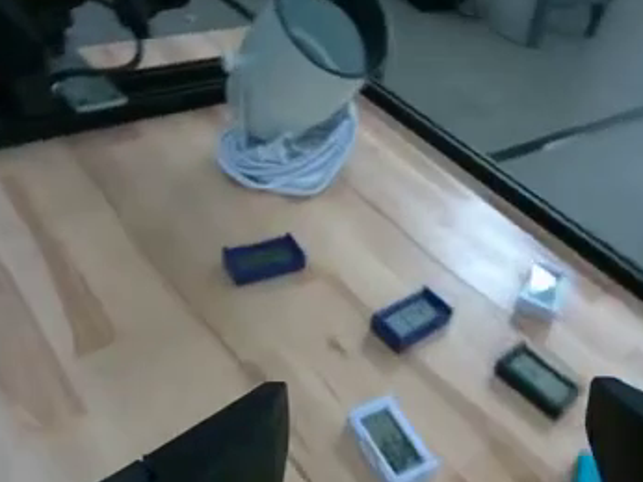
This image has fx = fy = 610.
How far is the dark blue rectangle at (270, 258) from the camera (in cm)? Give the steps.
True size ≈ 6.7 cm
Edge pixels: (226, 268), (304, 251)
Size in the image = √((304 − 226)² + (268 − 251)²) = 80 px
Depth = focal length × true size / size in the image = 610 × 6.7 / 80 = 51.1 cm
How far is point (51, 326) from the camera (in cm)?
43.5
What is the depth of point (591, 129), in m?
2.77
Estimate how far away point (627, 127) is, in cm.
284.9
